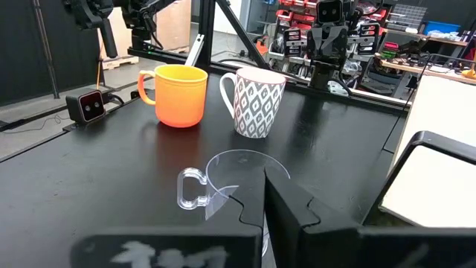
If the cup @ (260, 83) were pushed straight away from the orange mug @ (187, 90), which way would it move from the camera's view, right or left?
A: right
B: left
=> A
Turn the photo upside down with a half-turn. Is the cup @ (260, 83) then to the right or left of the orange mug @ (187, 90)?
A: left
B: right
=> A
